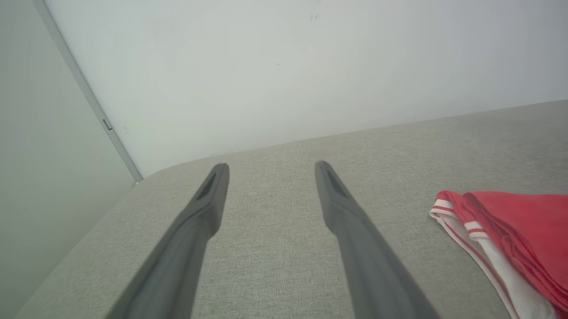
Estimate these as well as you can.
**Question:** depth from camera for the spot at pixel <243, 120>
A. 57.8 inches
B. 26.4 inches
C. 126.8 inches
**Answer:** B

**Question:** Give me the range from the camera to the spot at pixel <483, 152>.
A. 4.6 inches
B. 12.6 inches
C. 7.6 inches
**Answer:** B

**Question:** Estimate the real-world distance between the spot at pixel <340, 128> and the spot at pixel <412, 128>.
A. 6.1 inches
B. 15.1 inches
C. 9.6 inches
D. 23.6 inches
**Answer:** C

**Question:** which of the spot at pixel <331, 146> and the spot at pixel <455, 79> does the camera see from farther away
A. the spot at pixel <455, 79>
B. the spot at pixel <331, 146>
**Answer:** A

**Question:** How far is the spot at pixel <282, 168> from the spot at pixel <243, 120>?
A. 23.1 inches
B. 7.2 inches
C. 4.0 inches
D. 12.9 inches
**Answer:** D

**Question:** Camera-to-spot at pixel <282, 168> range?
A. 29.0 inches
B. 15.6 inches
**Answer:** B

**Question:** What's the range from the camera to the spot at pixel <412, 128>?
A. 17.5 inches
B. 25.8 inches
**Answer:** A

